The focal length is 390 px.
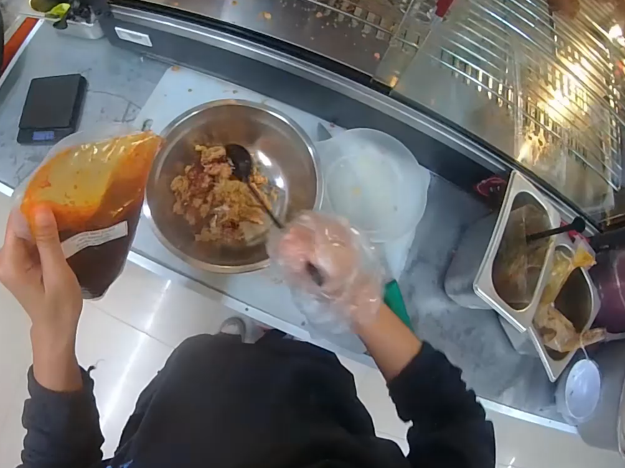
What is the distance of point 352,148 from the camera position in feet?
1.771

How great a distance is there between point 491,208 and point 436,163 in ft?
0.367

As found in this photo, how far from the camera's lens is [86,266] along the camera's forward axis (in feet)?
0.900

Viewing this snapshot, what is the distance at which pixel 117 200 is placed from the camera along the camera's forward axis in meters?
0.255

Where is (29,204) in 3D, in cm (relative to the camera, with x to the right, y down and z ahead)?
(-17.0, -1.7, 18.7)

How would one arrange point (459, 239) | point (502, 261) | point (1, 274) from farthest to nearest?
point (459, 239), point (502, 261), point (1, 274)

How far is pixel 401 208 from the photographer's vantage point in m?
0.548

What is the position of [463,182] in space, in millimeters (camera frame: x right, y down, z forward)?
(257, -79, 605)

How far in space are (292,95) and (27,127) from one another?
42.8 centimetres

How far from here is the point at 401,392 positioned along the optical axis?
0.401 meters

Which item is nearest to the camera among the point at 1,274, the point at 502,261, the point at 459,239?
the point at 1,274

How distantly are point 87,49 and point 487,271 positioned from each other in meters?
0.701

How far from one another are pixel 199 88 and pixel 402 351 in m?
0.464

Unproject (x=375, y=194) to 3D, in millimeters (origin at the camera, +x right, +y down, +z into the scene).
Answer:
(90, -54, 541)

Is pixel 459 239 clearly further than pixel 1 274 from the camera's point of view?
Yes

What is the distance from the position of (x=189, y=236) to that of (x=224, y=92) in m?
0.231

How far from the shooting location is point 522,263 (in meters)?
0.429

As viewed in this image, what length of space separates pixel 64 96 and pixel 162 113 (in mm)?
173

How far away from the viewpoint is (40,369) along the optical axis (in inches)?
9.67

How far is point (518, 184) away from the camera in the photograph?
46.1 cm

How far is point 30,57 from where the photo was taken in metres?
0.505

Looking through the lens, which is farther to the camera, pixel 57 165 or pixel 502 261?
pixel 502 261
